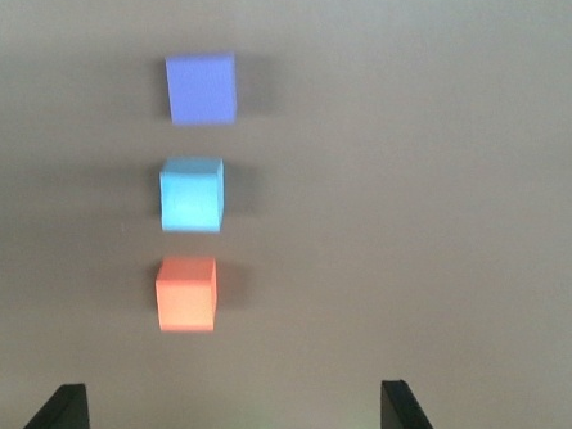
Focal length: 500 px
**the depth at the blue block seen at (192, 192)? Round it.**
50 cm

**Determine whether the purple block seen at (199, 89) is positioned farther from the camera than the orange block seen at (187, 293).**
No

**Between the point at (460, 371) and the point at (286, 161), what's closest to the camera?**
The point at (286, 161)

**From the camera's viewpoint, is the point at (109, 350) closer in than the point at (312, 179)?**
No

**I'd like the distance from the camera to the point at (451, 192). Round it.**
58 cm

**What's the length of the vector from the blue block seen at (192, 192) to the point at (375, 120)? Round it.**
21 cm

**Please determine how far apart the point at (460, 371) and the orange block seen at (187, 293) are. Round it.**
39 cm

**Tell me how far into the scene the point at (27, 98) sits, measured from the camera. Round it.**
52 cm

